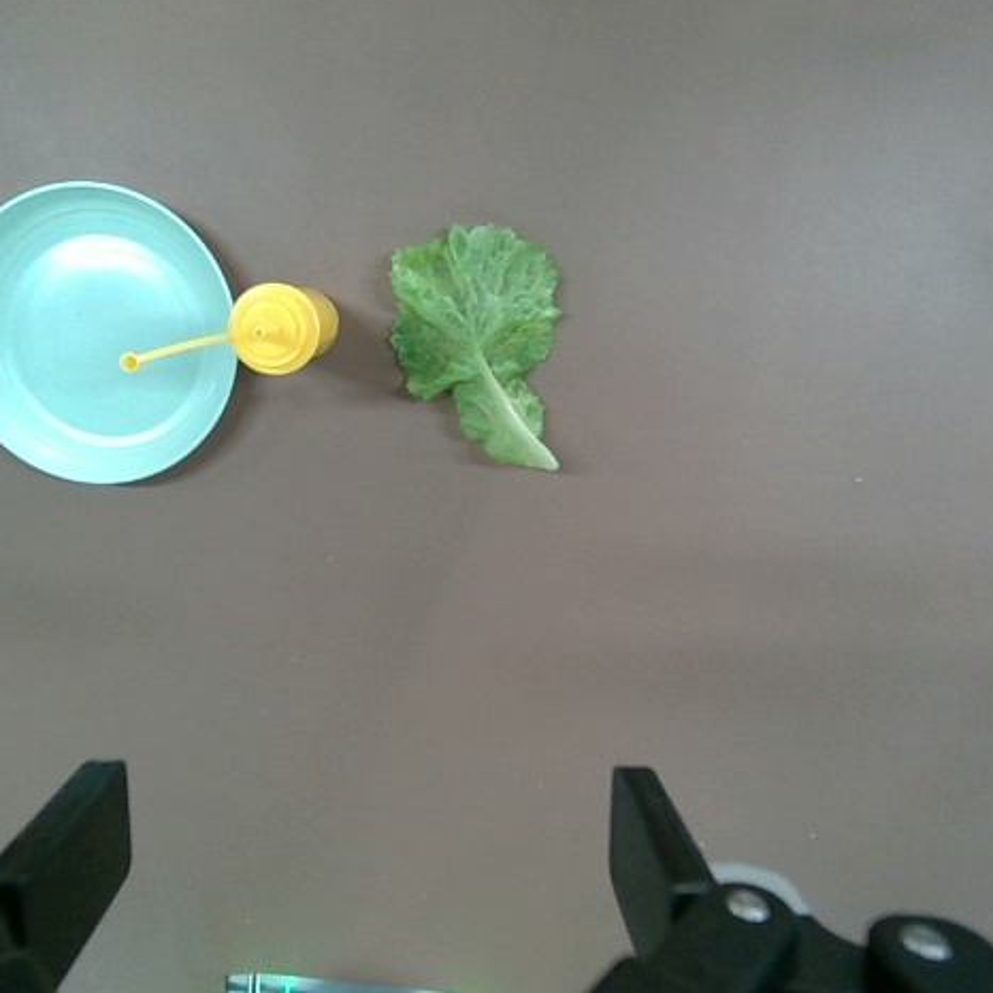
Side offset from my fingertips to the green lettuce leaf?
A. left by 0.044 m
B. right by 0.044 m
B
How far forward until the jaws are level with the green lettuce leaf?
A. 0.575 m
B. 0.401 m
B
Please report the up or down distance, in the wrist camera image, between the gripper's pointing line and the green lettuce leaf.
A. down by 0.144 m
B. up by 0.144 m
B
